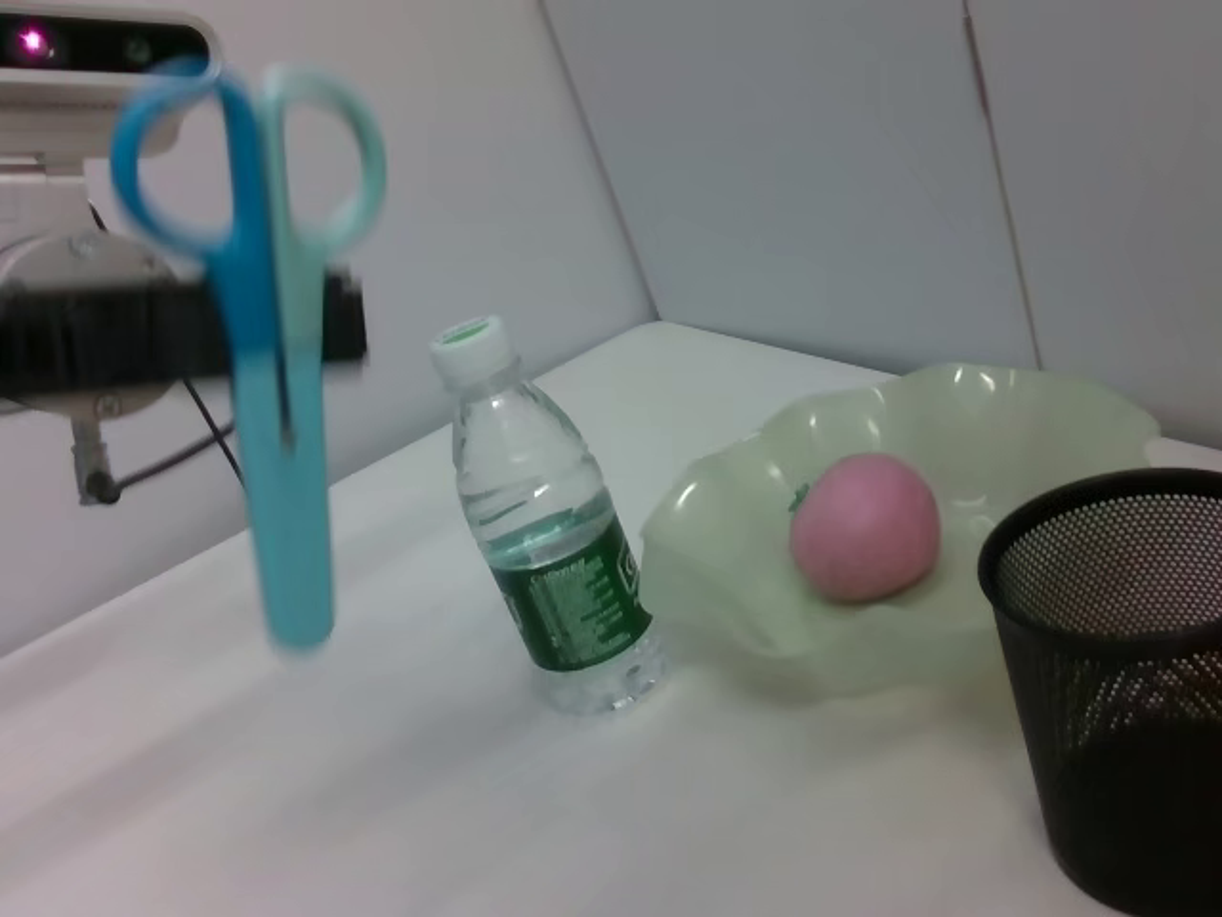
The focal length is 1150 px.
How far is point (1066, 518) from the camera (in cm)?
35.2
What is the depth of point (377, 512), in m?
0.802
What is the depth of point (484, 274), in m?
0.913
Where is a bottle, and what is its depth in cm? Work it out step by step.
Location: (537, 501)
Edge pixels: (468, 321), (614, 709)
Size in the image = √((614 - 468)² + (709 - 321)²) = 415 px
Real size ≈ 17.8 cm
Distance from the camera = focal length · real size / size in the image = 1150 · 17.8 / 415 = 49.3 cm
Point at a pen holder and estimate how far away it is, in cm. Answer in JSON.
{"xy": [1100, 574], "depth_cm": 35.9}
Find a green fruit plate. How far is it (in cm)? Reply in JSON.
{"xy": [995, 438], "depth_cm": 53.7}
